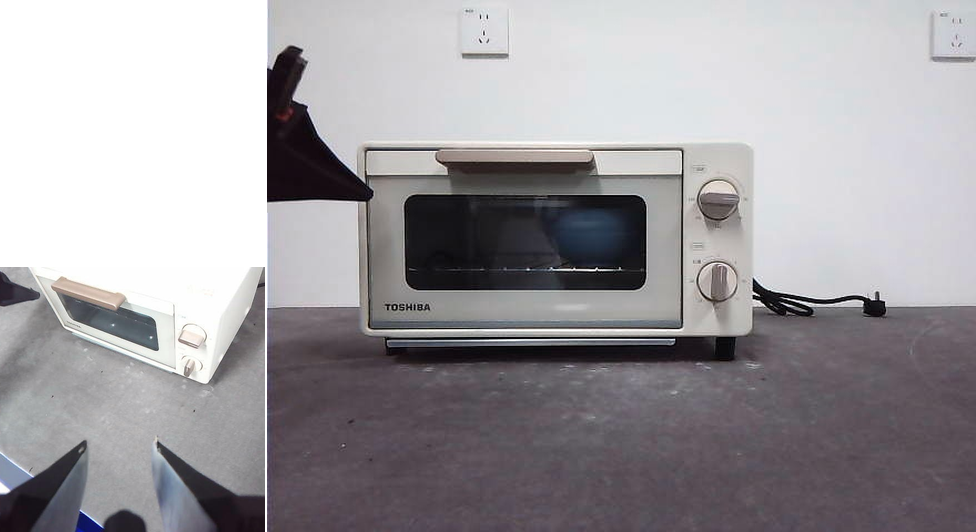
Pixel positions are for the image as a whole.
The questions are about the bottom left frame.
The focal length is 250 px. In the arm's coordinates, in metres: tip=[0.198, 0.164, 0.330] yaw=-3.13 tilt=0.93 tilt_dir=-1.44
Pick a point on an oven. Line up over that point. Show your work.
Oven: at (160, 306)
Where the gripper would land: (149, 516)
Offset right in the image ~ 0.040 m
Offset up in the image ~ 0.250 m
Image right, in the arm's axes = (cos(yaw), sin(yaw)) = (cos(-3.13), sin(-3.13)) = (-1.000, -0.012)
Image up, in the arm's axes = (-sin(yaw), cos(yaw)) = (0.012, -1.000)
Move = offset right * image right + offset up * image up = 0.040 * (-1.000, -0.012) + 0.250 * (0.012, -1.000) = (-0.037, -0.250) m
New position = tip + move = (0.198, 0.164) + (-0.037, -0.250) = (0.161, -0.086) m
Length of the move = sqrt((-0.037)**2 + (-0.250)**2) = 0.253 m
Lined up already (within 0.02 m)? 0.253 >= 0.02, so no
